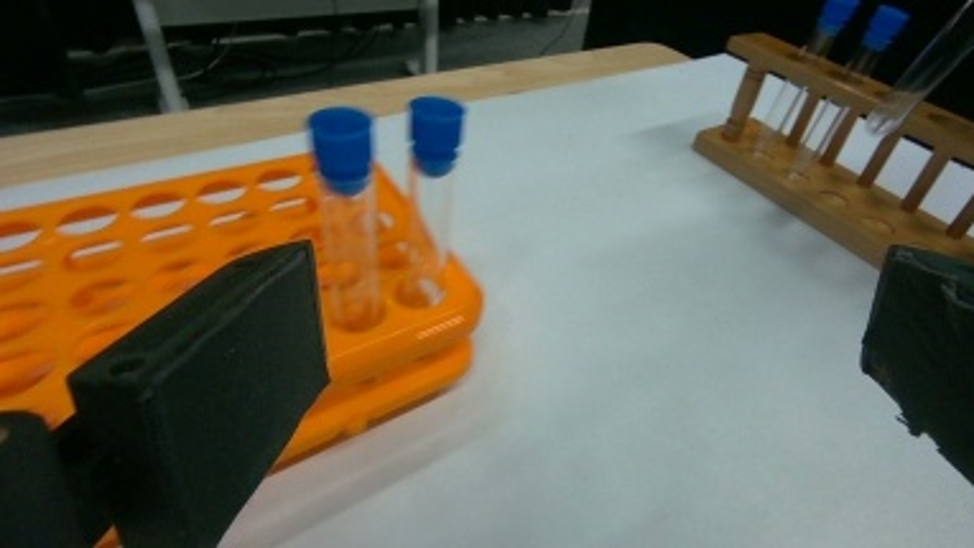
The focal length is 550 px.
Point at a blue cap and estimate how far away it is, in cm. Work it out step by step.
Pixel: (340, 123)
Edges: (340, 108), (340, 192)
Size in the image = 192 − 108 = 84 px
Physical size ≈ 2.1 cm
Distance from the camera = focal length × physical size / size in the image = 550 × 2.1 / 84 = 13.8 cm
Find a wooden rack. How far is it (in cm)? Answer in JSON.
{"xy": [873, 220], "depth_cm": 34.3}
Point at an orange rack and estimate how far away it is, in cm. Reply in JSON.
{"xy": [105, 251], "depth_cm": 19.5}
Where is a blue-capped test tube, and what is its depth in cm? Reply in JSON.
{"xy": [437, 113], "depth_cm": 15.4}
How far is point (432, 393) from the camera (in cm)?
22.0
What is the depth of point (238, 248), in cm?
20.2
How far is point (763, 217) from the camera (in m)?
0.353
